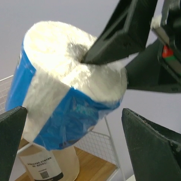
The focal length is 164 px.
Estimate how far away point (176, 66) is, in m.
0.116
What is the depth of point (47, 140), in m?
0.165
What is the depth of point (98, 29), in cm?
46.5
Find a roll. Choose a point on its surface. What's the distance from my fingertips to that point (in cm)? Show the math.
Where the fingertips would meet: at (73, 111), depth: about 14.9 cm
Roll: at (66, 90), depth: about 12.0 cm
Ahead = object depth - fingertip depth = 12.0 - 14.9 = -2.9 cm
Right of the fingertips: about -0.3 cm
Down from the fingertips: about -1.8 cm
Straight-line distance = sqrt(ahead^2 + right^2 + down^2) = sqrt((-2.9)^2 + (-0.3)^2 + (-1.8)^2) = 3.4 cm
